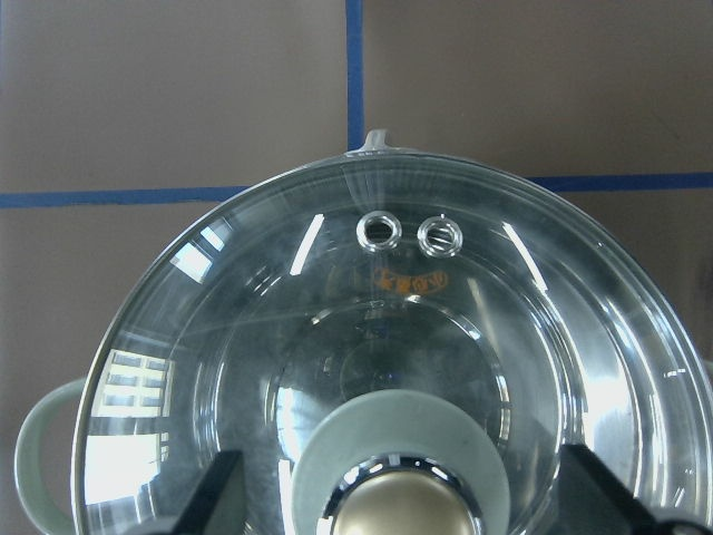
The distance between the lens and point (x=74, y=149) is 33.8 cm.
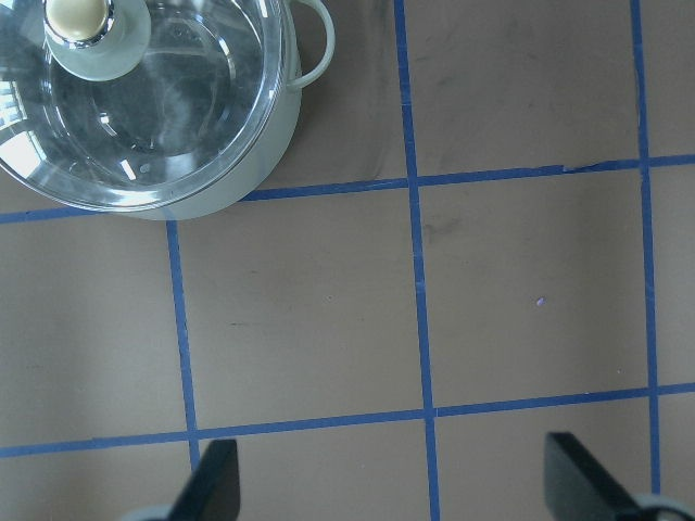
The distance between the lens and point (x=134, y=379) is 51.0 cm.
